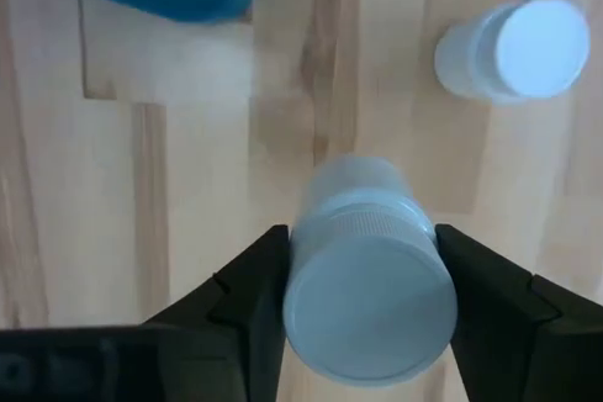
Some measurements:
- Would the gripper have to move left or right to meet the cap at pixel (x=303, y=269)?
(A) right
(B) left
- (B) left
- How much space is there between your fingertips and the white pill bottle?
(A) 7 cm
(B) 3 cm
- (B) 3 cm
